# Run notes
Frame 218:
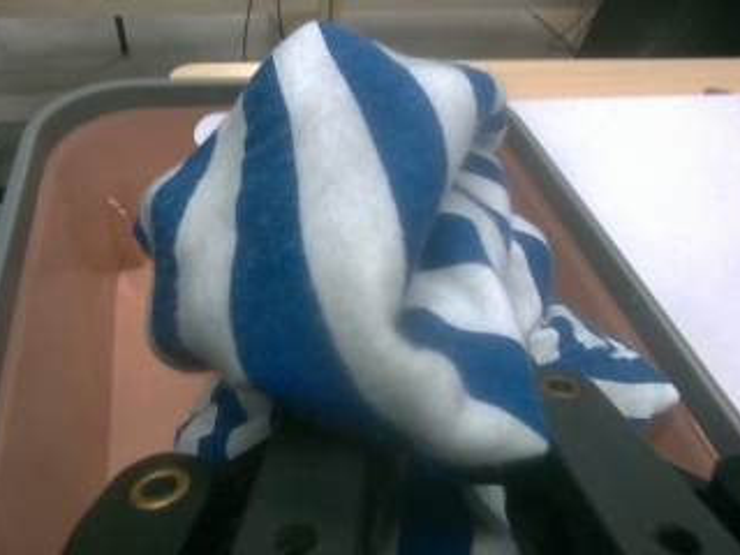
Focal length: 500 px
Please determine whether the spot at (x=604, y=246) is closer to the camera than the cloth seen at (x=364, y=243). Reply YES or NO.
NO
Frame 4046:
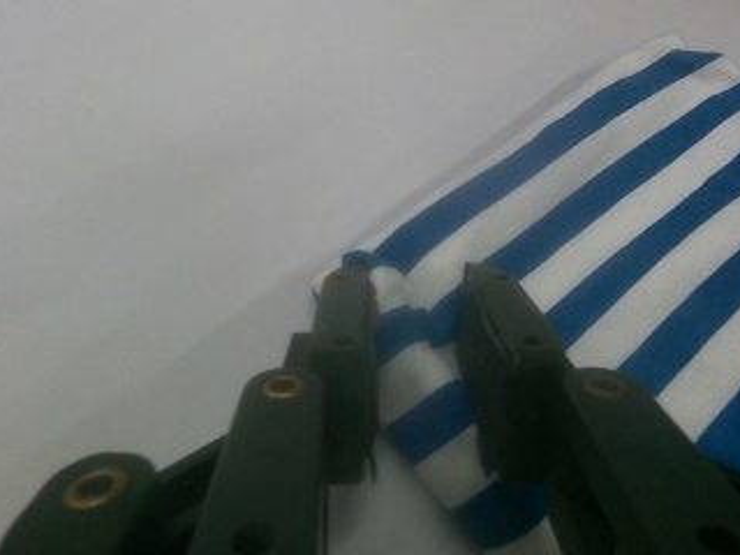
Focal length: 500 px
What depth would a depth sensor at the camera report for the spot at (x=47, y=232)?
11.5 cm
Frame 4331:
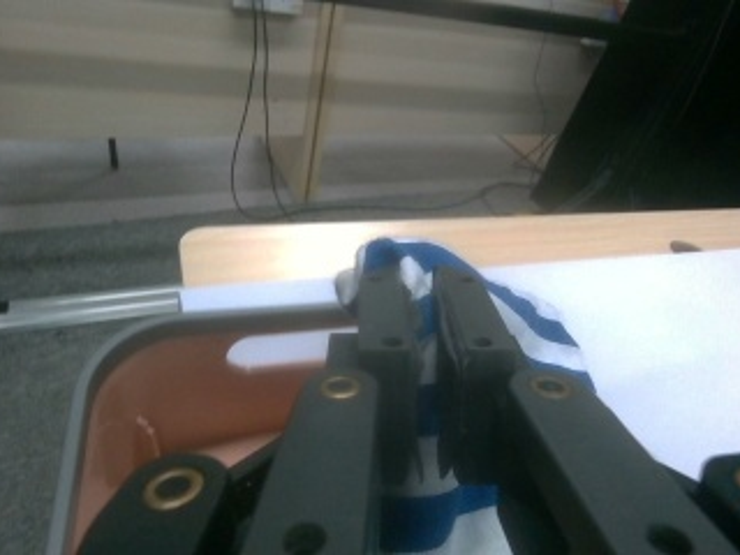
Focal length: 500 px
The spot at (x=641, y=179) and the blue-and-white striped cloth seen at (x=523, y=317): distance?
165.4 cm
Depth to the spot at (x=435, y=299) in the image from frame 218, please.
7.4 cm
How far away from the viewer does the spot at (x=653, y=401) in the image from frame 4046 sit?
6.4 cm
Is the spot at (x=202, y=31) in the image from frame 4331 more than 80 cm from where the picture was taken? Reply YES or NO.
YES
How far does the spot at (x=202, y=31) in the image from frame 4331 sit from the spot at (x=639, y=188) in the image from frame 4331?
132.5 cm
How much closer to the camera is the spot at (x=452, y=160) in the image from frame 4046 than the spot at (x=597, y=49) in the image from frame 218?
133.9 cm
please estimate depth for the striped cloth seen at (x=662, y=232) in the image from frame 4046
12.6 cm
